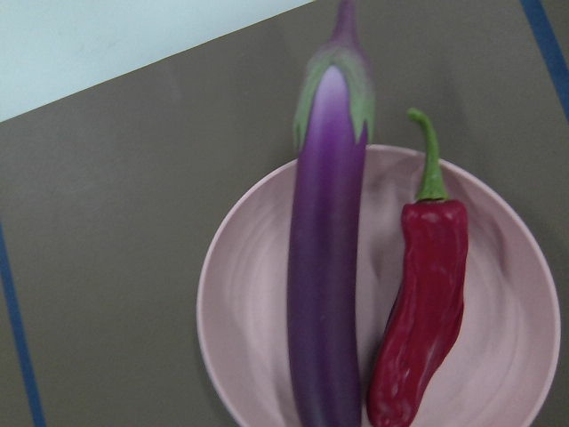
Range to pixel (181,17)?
11in.

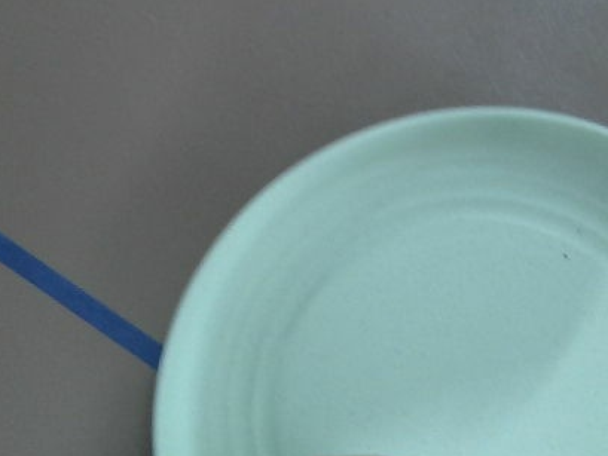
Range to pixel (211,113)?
11in.

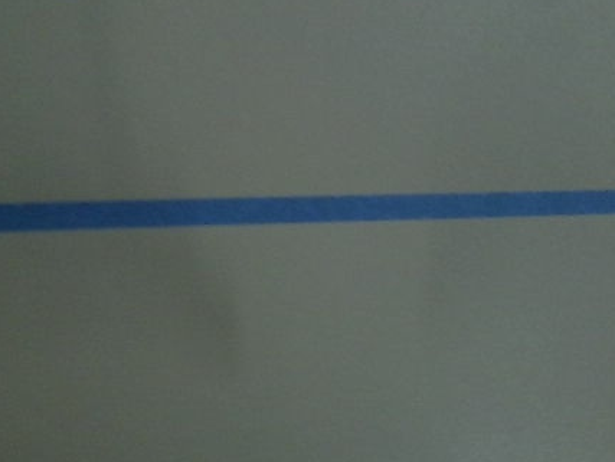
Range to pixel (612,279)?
10in.

